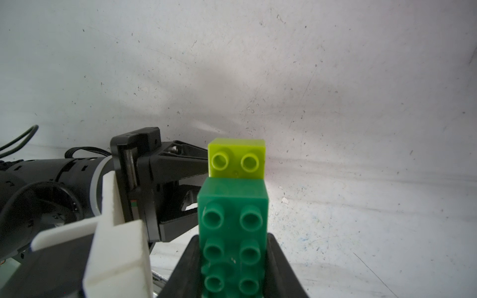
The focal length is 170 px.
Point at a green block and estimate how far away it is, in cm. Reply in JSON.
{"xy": [236, 155], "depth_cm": 8.5}
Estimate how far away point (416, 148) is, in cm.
16.3
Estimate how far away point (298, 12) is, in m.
0.157
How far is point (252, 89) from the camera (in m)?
0.176
